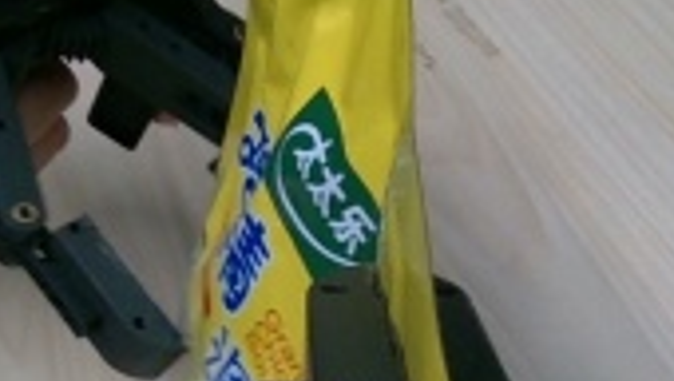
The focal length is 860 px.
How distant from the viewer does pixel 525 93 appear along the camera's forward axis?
354 mm

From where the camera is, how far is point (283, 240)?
0.416 feet

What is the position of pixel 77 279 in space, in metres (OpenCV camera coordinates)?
(-0.060, 0.021, 0.196)

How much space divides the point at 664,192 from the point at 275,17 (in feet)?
0.73

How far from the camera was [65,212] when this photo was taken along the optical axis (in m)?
0.35

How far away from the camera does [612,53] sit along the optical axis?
1.186 ft

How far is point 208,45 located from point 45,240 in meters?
0.08

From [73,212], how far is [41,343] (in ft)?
0.21

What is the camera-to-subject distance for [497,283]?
11.67 inches

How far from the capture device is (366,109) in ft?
0.36

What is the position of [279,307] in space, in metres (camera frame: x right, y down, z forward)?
(-0.009, 0.018, 0.130)

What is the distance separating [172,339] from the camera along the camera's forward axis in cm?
19.5

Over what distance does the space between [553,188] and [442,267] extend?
0.05 m

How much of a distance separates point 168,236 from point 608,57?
0.626 ft

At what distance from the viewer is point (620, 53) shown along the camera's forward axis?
1.183 ft

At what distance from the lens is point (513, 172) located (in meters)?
0.33

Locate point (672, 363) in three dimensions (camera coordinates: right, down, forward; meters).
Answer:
(0.103, 0.054, 0.267)

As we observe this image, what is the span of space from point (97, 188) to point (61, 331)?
0.07 m
